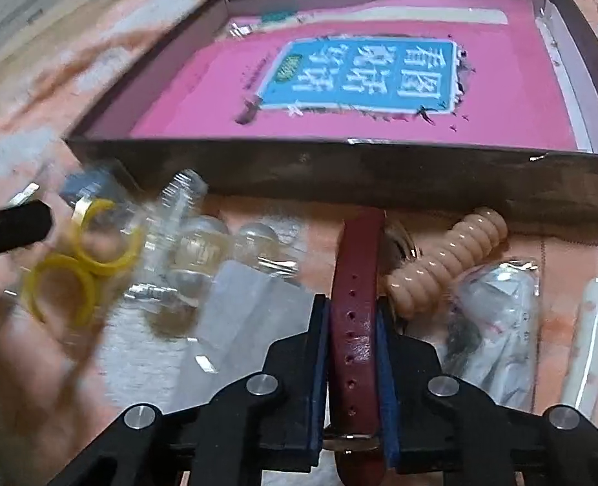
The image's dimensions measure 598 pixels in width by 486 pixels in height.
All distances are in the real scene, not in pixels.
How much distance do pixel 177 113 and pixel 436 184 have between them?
0.627ft

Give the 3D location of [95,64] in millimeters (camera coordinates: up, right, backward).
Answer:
(197, -243, -383)

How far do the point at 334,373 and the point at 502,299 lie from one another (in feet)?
0.198

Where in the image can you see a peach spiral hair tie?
(452, 258)

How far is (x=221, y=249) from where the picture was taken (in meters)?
0.152

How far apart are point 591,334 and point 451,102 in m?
0.147

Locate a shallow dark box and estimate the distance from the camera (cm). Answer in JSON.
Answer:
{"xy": [420, 181], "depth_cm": 14.8}

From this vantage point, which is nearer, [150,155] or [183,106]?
[150,155]

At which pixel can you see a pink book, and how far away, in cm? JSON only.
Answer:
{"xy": [510, 97], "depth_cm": 18.9}

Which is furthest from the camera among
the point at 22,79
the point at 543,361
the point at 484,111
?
the point at 22,79

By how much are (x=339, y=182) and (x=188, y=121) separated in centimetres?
13.5

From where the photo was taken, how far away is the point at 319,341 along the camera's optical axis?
9.7 cm

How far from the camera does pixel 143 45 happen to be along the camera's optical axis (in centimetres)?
36.1

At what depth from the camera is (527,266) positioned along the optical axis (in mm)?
124

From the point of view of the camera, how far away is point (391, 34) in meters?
0.255

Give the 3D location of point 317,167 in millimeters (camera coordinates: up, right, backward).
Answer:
(31, 7, -159)

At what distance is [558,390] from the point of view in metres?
0.110

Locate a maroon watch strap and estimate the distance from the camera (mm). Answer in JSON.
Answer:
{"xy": [358, 303], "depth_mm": 112}

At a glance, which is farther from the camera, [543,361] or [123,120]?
[123,120]

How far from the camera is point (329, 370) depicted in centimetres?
10.1

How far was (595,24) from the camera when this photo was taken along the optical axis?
0.220 m
